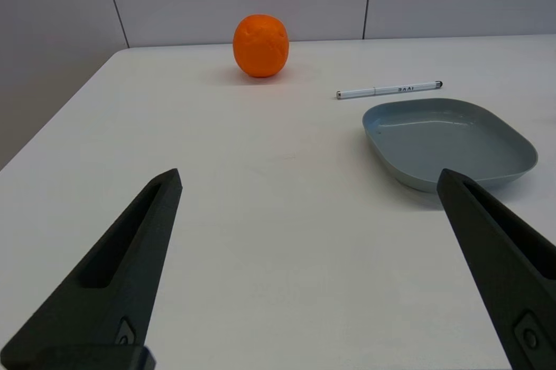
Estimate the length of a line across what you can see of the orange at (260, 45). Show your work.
Physical span ≈ 7.1 cm
Opposite edges: (232, 45), (288, 45)
Span in the image = 288 − 232 = 56 px
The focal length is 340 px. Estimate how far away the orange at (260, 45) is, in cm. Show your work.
Distance = focal length × physical span ÷ span in the image = 340 × 7.1 ÷ 56 = 43.1 cm
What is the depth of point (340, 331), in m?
0.20
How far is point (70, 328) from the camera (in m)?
0.06
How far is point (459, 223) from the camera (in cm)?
10.6
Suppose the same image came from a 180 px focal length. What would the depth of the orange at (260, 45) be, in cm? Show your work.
Distance = focal length × physical span ÷ span in the image = 180 × 7.1 ÷ 56 = 22.8 cm
